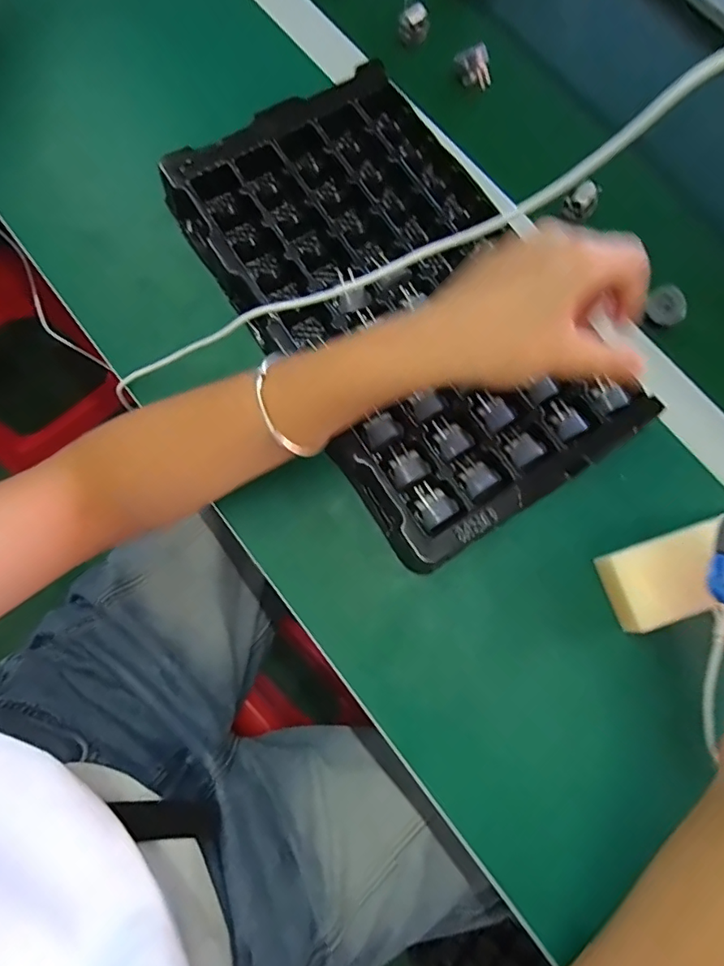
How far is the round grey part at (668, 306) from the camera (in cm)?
41.3
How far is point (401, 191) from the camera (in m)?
0.374
